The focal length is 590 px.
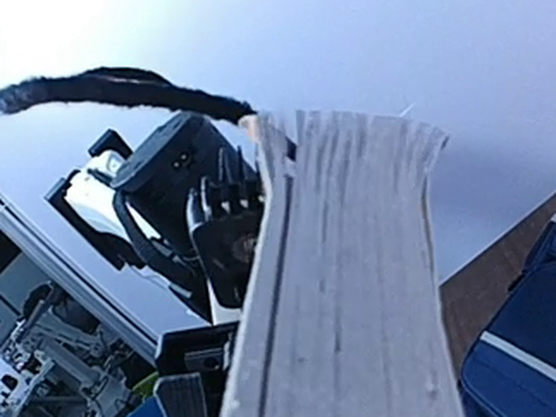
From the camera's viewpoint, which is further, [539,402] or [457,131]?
[457,131]

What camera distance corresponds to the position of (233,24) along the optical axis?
0.743m

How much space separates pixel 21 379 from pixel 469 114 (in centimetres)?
415.1

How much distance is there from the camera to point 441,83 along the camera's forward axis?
0.759m

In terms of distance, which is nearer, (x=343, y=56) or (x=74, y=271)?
(x=343, y=56)

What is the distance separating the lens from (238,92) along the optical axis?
77.4cm

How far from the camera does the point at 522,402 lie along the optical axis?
415mm

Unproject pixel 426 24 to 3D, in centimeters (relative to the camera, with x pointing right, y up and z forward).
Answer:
(19.1, 24.6, 73.4)

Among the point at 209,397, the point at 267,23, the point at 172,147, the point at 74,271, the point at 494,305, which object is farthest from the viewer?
the point at 74,271

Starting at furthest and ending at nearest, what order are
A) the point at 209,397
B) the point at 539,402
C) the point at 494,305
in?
the point at 494,305 > the point at 539,402 > the point at 209,397

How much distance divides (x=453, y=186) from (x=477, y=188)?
3.6 centimetres

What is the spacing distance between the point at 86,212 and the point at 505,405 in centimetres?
39.0

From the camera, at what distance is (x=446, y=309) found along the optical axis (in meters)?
0.744

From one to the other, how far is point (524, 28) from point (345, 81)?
0.850 ft

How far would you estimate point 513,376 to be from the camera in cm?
44.3

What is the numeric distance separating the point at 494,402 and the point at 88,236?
397 mm

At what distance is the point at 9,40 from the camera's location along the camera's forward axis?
74.9 cm

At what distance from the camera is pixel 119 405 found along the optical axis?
56.24 inches

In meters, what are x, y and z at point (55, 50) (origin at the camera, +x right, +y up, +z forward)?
(-0.308, 0.221, 0.755)

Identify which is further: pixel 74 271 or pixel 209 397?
pixel 74 271

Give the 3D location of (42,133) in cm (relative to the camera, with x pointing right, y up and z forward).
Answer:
(-34.0, 11.2, 79.7)

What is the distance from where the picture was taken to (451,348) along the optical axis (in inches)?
26.20

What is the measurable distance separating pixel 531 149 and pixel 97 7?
63.1 centimetres
